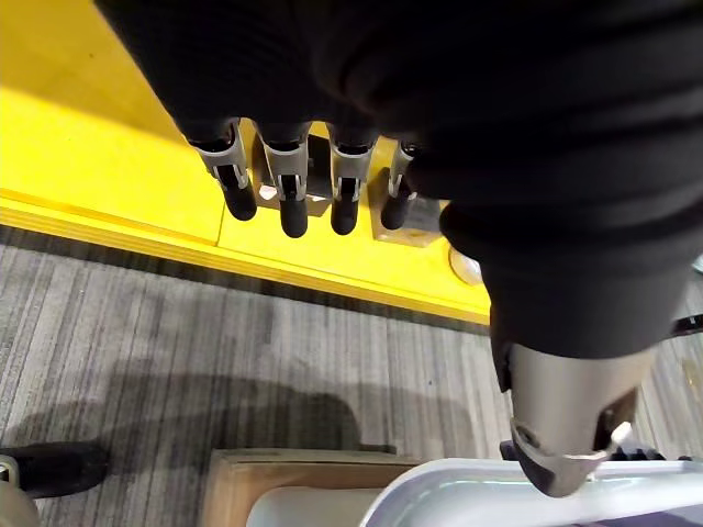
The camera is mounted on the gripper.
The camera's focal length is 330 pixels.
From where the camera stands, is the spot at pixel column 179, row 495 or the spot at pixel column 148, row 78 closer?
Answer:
spot at pixel column 148, row 78
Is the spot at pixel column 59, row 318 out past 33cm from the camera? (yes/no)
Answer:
Yes.
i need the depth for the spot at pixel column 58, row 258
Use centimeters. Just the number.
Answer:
49.5
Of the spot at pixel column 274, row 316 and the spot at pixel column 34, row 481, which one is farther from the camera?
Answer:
spot at pixel column 274, row 316
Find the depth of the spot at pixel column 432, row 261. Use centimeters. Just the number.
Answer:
53.9
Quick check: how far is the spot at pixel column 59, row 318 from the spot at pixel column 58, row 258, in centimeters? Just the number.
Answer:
9.3
